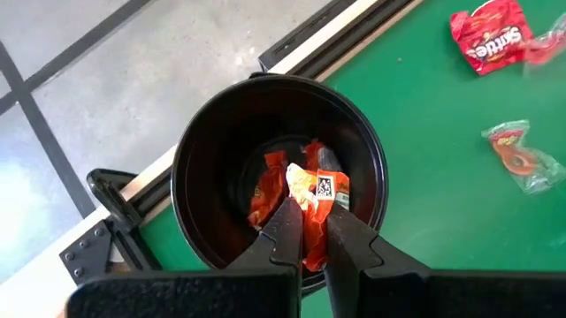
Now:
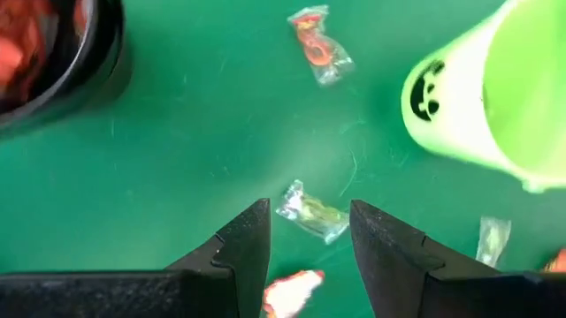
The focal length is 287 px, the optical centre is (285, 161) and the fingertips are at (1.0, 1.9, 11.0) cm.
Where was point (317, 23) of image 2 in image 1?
[519, 137]
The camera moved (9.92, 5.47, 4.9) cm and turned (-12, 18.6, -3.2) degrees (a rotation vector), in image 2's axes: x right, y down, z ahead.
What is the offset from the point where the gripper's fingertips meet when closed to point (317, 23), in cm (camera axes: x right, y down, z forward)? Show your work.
Match in image 1: (519, 137)
Lens distortion: small
Corrected for the turn = (519, 137) rotated by (12, -18.6, 3.2) degrees = (400, 93)
Disparity in x = 400 - 317 = 83 px
Pixels from centre = 400 - 285 = 115 px
Depth = (focal length × move right - pixels from centre × move ahead) / disparity = (287 × 9.92 - 115 × 4.9) / 83 = (2847.04 - 563.5) / 83 = 2283.54 / 83 = 27.5 cm
Right of the camera = (x - centre x) × depth / focal length = (317 - 285) × 27.5 / 287 = 3.1 cm
Down from the camera = (y - centre y) × depth / focal length = (23 - 161) × 27.5 / 287 = -13.2 cm
Offset = (right, down, depth) - fingertips = (3.1, -13.2, 27.5) - (1.0, 1.9, 11.0) = (2.1, -15.1, 16.5) cm
Between the fingers? no
